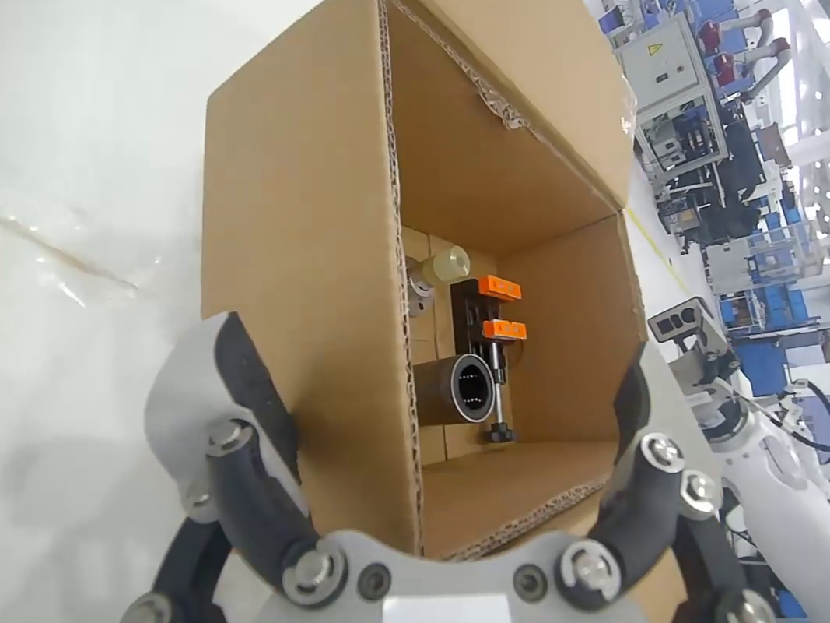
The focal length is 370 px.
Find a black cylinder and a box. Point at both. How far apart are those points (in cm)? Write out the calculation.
Black cylinder: pixel (453, 389), depth ~ 26.7 cm
Box: pixel (429, 104), depth ~ 22.9 cm
Offset across the image ~ 18.4 cm
Depth offset = 26.7 - 22.9 = 3.8 cm
Distance = sqrt(offset across the image**2 + depth offset**2) = sqrt(18.4**2 + 3.8**2) = 18.8 cm
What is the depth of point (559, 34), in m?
0.263
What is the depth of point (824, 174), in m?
5.375
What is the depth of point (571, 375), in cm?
39.7
